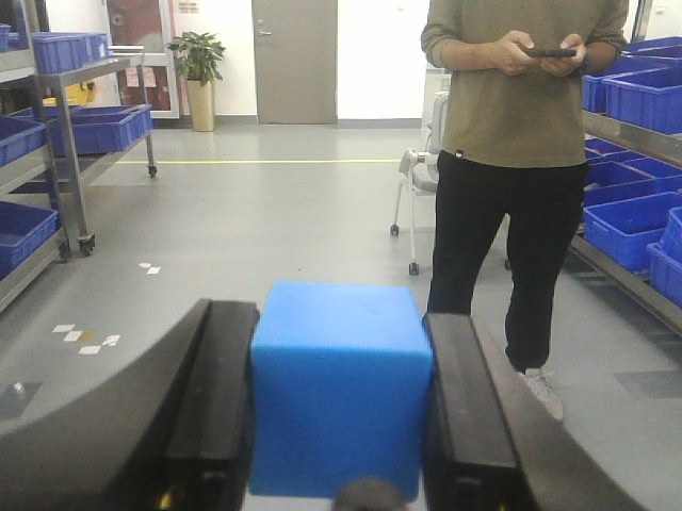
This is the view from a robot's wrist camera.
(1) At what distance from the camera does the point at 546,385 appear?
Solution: 164.9 cm
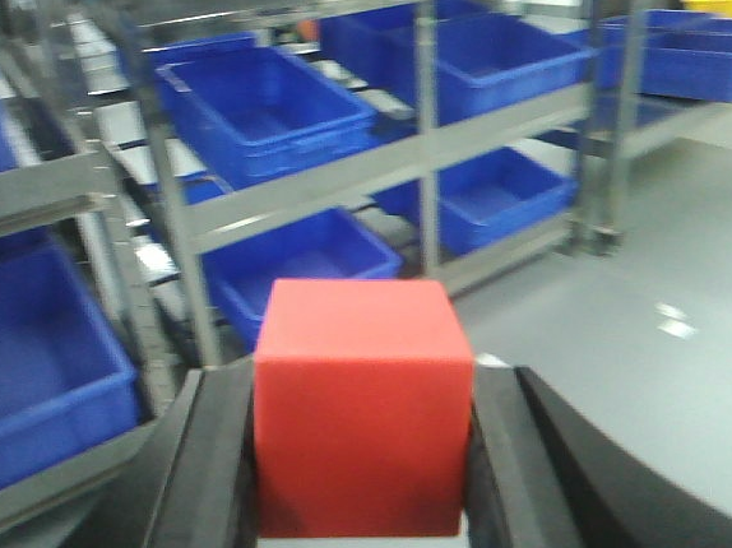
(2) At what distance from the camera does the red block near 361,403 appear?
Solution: 9.4 cm
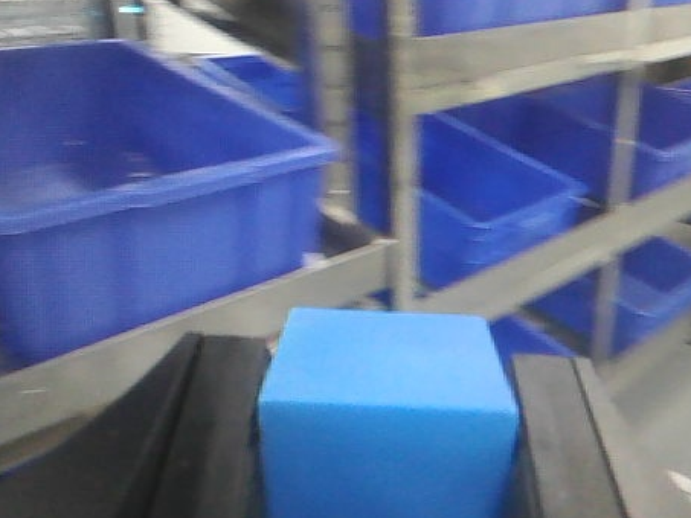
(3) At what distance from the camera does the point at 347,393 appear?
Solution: 9.8 cm
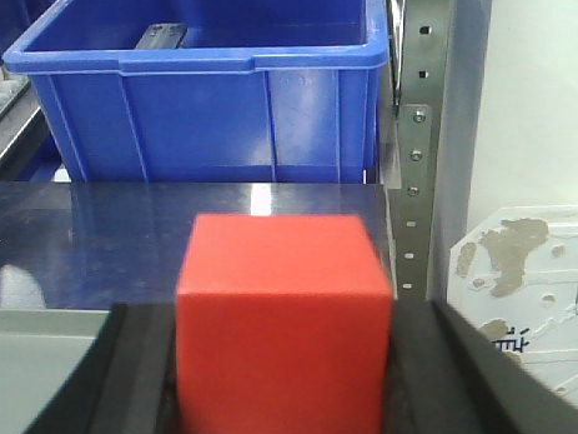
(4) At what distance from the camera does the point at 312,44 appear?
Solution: 91.7 cm
